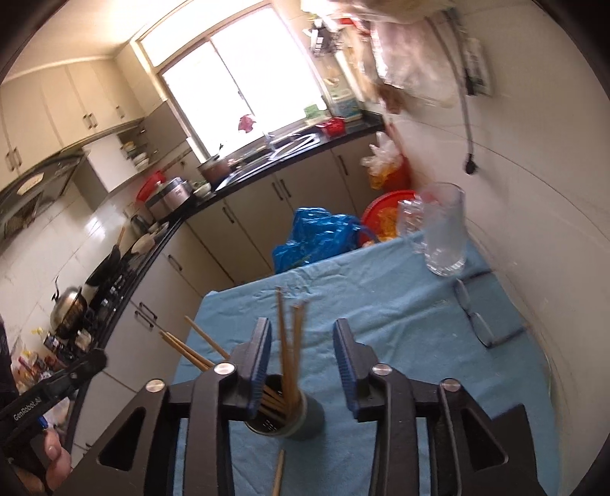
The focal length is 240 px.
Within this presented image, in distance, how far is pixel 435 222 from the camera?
1.056 ft

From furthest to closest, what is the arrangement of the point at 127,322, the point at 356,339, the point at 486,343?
the point at 127,322
the point at 356,339
the point at 486,343

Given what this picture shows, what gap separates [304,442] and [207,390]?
0.961 ft

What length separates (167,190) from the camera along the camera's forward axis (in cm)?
135.0

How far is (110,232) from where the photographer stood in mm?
1322

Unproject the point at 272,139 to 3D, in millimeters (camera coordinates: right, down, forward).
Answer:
(-198, -877, 1481)

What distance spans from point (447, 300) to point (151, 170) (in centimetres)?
229.0

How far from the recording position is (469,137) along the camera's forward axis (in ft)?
1.230

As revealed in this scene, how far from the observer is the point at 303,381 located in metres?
0.345

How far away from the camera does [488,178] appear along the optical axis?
38.6cm

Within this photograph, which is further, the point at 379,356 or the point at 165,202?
the point at 165,202

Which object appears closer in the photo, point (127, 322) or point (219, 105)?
point (127, 322)

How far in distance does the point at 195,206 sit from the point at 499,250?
64.64 inches

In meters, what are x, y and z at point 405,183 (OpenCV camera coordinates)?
(0.523, -0.404, 1.046)

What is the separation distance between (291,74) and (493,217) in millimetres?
1707

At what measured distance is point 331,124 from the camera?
1188mm

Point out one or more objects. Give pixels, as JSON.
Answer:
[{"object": "clear glass mug", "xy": [444, 229]}, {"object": "holder", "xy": [286, 416]}, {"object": "loose chopstick", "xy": [278, 473]}]

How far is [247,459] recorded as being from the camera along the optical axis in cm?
26.4
